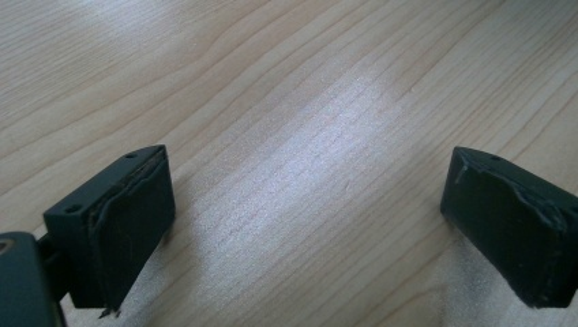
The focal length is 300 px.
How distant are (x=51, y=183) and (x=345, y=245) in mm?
102

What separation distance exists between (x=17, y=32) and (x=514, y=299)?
213mm

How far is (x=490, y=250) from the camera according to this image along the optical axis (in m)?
0.07

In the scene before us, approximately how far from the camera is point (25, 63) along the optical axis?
12.0 centimetres

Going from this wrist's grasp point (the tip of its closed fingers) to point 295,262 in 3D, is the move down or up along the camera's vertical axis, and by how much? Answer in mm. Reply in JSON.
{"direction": "down", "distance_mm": 29}

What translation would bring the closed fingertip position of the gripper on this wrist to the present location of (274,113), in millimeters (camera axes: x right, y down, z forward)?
(-15, -21, 2)

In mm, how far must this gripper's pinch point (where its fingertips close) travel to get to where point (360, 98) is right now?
34

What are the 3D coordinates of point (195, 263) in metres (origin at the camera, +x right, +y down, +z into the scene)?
(-0.029, 0.031, 0.091)

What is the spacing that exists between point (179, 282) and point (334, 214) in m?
0.05

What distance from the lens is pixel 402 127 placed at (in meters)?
0.11

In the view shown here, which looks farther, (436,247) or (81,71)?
(81,71)

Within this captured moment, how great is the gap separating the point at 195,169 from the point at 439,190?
8.5cm

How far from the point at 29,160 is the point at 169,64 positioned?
0.200 ft

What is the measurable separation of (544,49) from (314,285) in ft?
0.47

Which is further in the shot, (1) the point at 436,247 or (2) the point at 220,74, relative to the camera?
(2) the point at 220,74

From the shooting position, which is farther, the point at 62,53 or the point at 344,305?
the point at 62,53

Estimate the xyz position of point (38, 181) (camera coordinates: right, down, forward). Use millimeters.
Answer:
(-86, 6, 101)

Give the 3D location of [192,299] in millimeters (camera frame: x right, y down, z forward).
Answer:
(-29, 40, 87)

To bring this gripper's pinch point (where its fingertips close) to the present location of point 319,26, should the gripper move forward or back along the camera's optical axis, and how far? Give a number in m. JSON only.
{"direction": "forward", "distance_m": 0.020}

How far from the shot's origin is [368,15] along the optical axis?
0.14 m

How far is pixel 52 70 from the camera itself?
119 mm

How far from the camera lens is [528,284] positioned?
2.36 inches

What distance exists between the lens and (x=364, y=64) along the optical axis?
12.4cm

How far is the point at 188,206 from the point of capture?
0.10 m

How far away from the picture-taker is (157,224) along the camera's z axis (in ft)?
0.26
